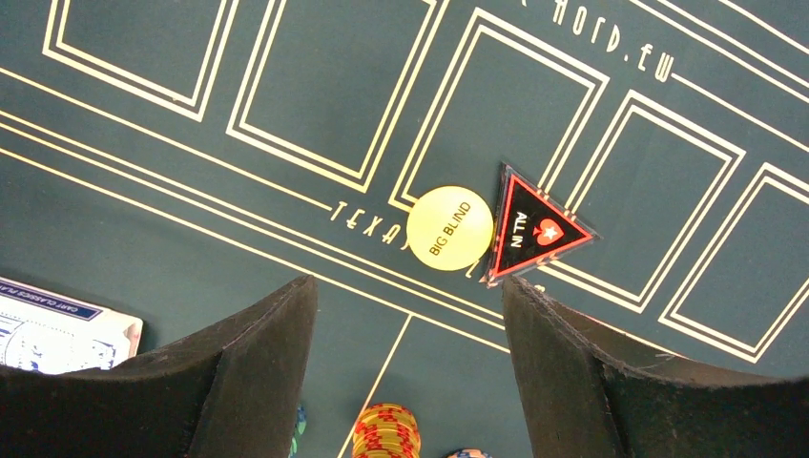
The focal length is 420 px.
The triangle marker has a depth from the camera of 22.9 cm.
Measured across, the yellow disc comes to 4.8 cm.
